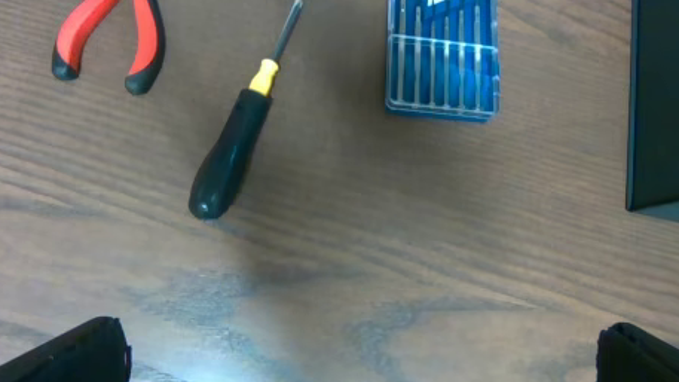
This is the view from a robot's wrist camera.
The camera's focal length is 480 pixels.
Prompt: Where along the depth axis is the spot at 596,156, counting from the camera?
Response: About 30.7 cm.

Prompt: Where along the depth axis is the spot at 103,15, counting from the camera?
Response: About 28.8 cm.

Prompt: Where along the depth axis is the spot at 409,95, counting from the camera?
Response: About 29.1 cm.

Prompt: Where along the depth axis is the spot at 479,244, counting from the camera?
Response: About 28.7 cm.

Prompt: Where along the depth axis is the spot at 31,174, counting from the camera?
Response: About 26.9 cm.

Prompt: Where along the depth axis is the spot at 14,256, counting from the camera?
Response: About 26.0 cm.

